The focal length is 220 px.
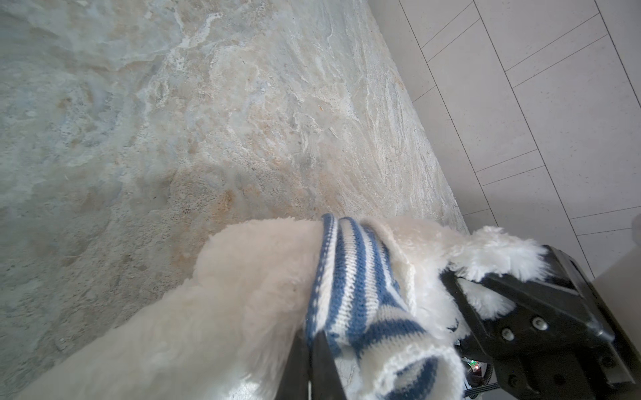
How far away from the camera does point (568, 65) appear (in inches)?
16.96

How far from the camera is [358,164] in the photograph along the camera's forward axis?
39.3 centimetres

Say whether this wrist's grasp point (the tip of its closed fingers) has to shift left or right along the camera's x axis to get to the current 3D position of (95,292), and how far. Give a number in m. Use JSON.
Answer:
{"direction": "left", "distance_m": 0.165}

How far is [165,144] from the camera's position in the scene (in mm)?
226

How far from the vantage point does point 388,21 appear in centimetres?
61.1

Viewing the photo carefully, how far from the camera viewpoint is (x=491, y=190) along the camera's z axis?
22.71 inches

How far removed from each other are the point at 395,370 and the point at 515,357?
0.135m

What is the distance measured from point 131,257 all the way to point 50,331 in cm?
6.2

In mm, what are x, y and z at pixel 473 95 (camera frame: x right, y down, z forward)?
(398, -266, 540)

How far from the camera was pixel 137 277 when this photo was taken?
7.43 inches

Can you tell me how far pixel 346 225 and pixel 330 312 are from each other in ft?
0.196

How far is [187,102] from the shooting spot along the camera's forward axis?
0.250 meters

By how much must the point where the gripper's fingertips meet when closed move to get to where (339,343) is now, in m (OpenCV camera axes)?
(0.014, 0.002, 0.002)

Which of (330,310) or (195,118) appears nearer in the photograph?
(330,310)

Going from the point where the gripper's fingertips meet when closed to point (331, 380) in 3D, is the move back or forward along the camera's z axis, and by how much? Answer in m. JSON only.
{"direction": "back", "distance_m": 0.029}

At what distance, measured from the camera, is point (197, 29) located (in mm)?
279

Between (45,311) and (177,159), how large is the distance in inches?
5.73

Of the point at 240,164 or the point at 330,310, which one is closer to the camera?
the point at 330,310

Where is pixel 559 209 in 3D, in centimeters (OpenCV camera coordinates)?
(56.3, -0.9, 50.1)

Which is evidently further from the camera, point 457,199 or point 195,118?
point 457,199

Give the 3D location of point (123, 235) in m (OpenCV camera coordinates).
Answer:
(-0.158, 0.018, 0.190)

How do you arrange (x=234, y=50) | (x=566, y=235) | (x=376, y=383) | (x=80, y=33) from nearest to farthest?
1. (x=376, y=383)
2. (x=80, y=33)
3. (x=234, y=50)
4. (x=566, y=235)

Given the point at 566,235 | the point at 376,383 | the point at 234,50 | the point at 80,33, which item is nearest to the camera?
the point at 376,383

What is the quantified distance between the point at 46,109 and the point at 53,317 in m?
0.154

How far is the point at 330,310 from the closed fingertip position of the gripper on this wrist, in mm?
15

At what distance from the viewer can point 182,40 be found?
0.264 metres

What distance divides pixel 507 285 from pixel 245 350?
161 mm
